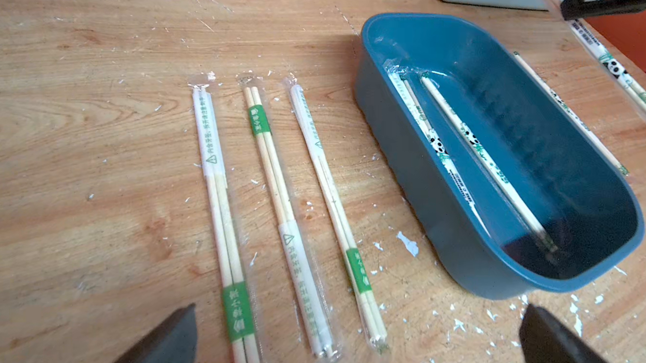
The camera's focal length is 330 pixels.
Question: How far should you strafe to line up with the blue storage box at pixel [575, 190]? Measure in centimetres. Say it as you would aloud.
Answer: nineteen centimetres right

Question: how far till the fingertips are even with the blue storage box at pixel [575, 190]
Measure in centimetres. Say it as you would aloud.
Answer: seventeen centimetres

